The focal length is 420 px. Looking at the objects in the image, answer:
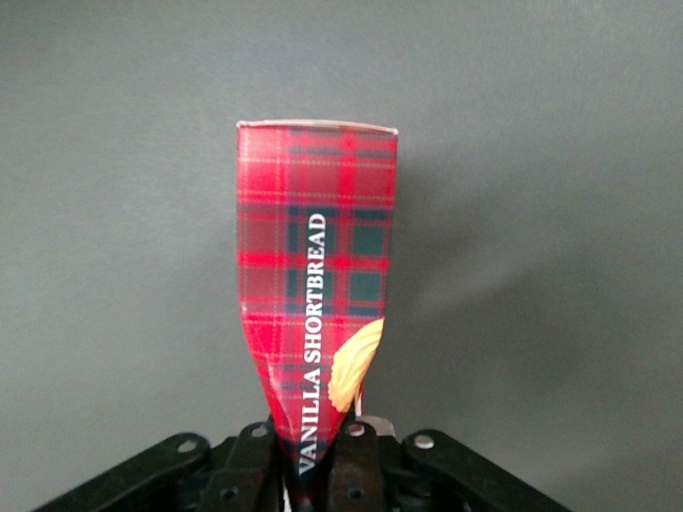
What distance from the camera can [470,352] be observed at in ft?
0.775

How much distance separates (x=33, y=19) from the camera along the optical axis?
217 mm

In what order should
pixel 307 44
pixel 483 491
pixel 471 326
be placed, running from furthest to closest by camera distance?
pixel 471 326, pixel 307 44, pixel 483 491

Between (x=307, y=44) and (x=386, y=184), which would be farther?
(x=307, y=44)

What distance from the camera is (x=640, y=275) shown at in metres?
0.224

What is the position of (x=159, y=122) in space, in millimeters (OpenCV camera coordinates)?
(-100, -76, 223)

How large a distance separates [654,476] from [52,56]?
1.353ft

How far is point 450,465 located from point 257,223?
0.242 ft

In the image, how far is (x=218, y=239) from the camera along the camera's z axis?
0.761 feet

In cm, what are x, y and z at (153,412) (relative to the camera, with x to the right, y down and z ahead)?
(-11.7, 9.2, 25.1)

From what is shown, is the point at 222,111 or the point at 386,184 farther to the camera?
the point at 222,111

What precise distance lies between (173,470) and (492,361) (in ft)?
0.611

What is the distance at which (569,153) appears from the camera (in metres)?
0.215

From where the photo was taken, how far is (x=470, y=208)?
223 mm

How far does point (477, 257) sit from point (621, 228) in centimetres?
7.7

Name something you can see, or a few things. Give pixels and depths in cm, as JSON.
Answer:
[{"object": "box", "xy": [317, 273], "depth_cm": 10.1}]

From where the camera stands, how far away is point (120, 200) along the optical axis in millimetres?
231

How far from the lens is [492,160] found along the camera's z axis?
0.218 meters
